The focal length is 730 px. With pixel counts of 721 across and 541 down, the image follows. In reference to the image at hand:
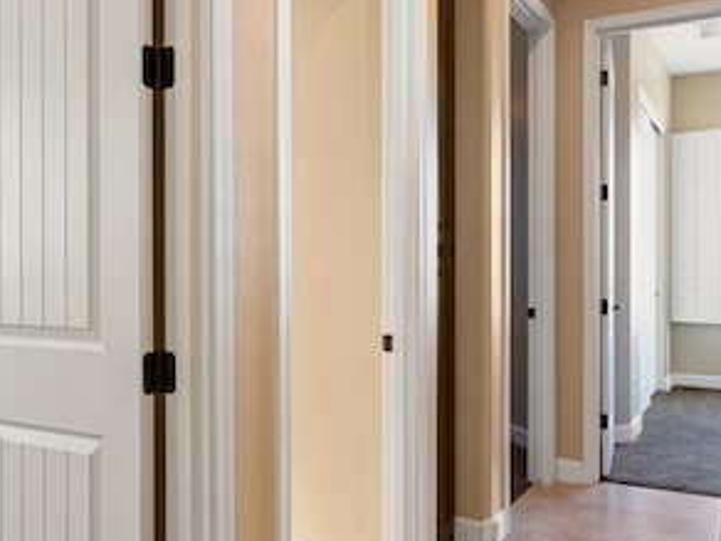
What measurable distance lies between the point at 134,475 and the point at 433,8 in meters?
1.75

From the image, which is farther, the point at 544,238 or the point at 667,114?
the point at 667,114

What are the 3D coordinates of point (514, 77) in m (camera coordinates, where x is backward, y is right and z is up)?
(-4.12, 0.88, 1.10)

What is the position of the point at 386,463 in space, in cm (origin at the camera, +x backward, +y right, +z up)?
(-239, 9, -63)

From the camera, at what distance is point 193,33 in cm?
148

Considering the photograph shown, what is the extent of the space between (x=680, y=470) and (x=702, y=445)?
67cm

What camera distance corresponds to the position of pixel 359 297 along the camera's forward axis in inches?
98.1

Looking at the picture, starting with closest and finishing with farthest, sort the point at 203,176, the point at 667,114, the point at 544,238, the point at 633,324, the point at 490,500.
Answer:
the point at 203,176
the point at 490,500
the point at 544,238
the point at 633,324
the point at 667,114

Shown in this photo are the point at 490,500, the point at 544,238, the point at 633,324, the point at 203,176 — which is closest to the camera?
the point at 203,176

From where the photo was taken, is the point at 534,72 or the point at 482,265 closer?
the point at 482,265

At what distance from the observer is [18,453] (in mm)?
1669

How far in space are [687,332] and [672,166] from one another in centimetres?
160

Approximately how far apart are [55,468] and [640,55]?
531 cm

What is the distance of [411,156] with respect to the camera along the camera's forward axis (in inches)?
91.7

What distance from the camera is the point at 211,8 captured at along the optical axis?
1472 mm

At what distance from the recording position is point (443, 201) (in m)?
3.06

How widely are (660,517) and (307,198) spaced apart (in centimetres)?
221

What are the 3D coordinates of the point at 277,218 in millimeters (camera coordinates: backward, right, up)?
(-1682, -191, 120)

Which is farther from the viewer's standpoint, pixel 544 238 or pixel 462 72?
pixel 544 238

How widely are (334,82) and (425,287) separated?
0.80m

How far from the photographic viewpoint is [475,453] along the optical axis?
2.97m

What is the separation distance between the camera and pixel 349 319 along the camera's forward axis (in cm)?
252

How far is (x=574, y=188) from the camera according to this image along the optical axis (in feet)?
12.4
